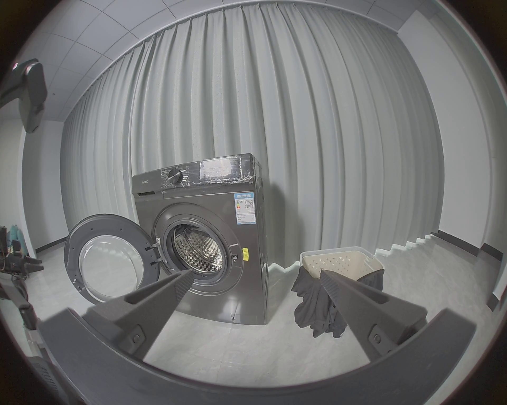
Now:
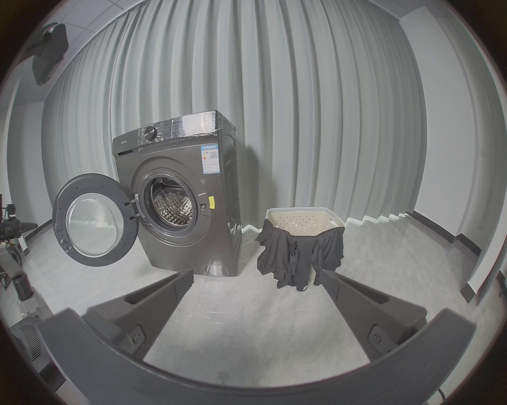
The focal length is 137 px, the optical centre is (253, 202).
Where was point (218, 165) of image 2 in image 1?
[254, 216]
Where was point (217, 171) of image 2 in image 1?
[253, 221]
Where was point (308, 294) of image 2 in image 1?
[344, 339]
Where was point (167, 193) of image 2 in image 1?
[189, 233]
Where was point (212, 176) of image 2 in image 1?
[247, 227]
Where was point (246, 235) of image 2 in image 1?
[272, 275]
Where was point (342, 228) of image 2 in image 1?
[382, 271]
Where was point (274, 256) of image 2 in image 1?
[314, 309]
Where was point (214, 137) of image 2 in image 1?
[249, 184]
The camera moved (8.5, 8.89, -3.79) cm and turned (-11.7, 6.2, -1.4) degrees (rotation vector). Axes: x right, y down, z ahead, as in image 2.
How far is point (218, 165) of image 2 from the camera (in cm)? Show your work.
Same point in image 1: (254, 216)
Lens distortion: small
With the camera's turn undone = (254, 216) rotated by (11.7, -6.2, 1.4) degrees = (239, 188)
Shift in y = 188 - 165 = 23 px
Pixels from centre = 188 - 202 = -14 px
Depth = (focal length · move down - pixels from centre · move ahead) / shift = (137 · 8.89 - (-14) · (-3.79)) / 23 = (1217.93 - 53.06) / 23 = 1164.87 / 23 = 50.6 cm
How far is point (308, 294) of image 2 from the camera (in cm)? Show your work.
Same point in image 1: (344, 339)
Lens distortion: too large to triangulate
Depth by eye ≈ 60.7 cm
